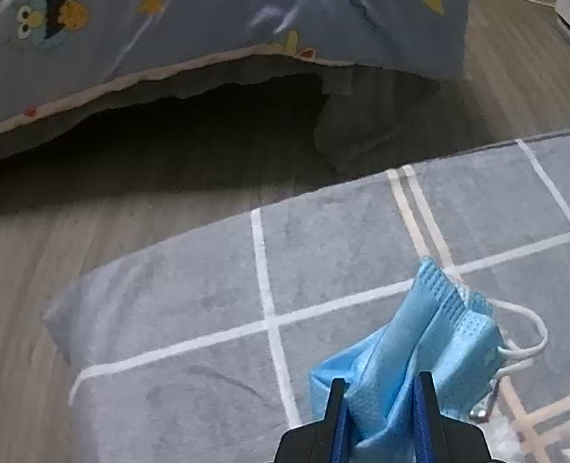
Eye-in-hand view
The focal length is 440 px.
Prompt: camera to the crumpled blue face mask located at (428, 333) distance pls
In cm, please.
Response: 12

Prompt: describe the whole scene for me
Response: A crumpled blue face mask is at the gripper's dark jaws, above a grey rug with white and beige lines. The rug lies on a wood-look floor. Behind it, a grey-blue cloth with cartoon prints hangs over a dark gap.

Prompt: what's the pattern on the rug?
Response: It has a large check of white and beige lines on grey.

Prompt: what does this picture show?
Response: A gripper at a crumpled blue face mask on a grey checked rug, with a cartoon-print cloth hanging in the background.

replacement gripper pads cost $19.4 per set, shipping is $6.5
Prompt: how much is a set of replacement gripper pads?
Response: A set costs $19.4.

